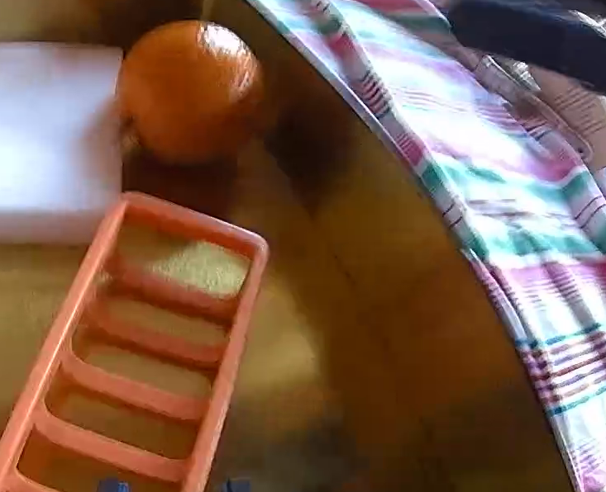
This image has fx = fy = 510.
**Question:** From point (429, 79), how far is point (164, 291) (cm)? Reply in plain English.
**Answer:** Around 25.4 cm.

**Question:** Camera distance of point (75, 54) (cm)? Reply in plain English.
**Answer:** 18.1 cm or so.

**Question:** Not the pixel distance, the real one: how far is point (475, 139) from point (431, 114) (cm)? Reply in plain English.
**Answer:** Looks like 3.3 cm.

